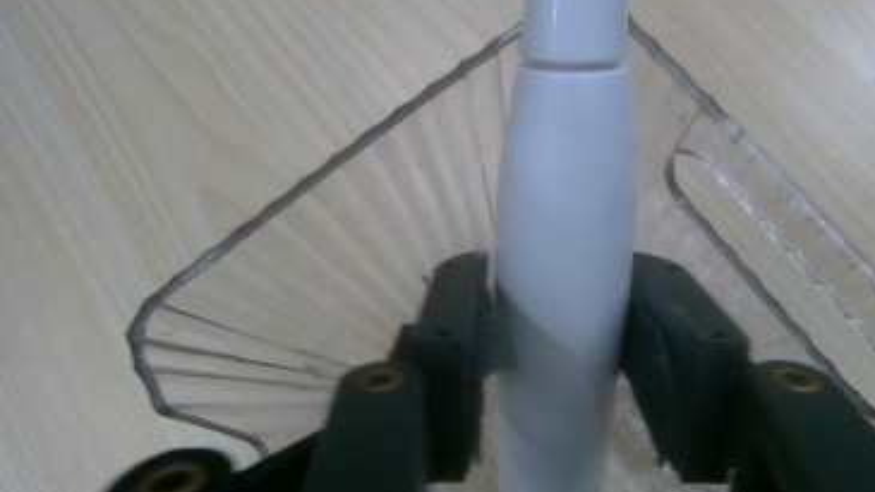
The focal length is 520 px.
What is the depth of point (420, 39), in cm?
21.8
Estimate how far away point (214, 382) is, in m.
0.18
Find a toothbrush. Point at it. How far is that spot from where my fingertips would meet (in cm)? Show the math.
Where the fingertips would meet: at (548, 289), depth ~ 11.2 cm
Toothbrush: at (566, 193), depth ~ 7.9 cm
Ahead = object depth - fingertip depth = 7.9 - 11.2 = -3.3 cm
Right of the fingertips ~ 0.0 cm
Down from the fingertips ~ -1.6 cm
Total distance = sqrt(ahead**2 + right**2 + down**2) = sqrt((-3.3)**2 + 0.0**2 + (-1.6)**2) = 3.7 cm
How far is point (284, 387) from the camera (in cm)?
17.9
